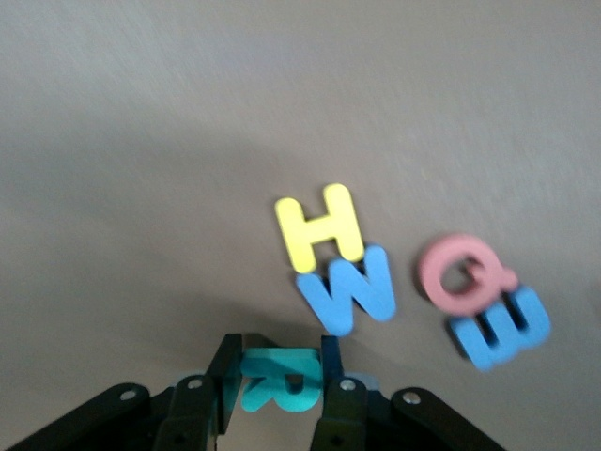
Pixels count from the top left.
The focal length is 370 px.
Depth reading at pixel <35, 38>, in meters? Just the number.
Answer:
0.145
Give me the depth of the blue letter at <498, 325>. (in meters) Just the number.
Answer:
0.153
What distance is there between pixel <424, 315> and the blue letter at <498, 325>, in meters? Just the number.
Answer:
0.030
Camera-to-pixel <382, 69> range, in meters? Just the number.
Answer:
0.144
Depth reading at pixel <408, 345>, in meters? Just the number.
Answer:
0.162
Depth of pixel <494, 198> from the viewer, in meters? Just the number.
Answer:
0.151
